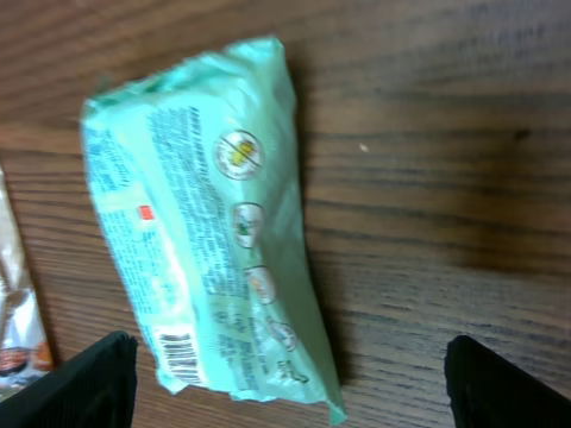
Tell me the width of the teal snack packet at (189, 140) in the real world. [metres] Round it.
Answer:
0.06
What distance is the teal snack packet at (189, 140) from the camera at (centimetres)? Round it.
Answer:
11
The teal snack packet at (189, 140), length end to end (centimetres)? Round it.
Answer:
11
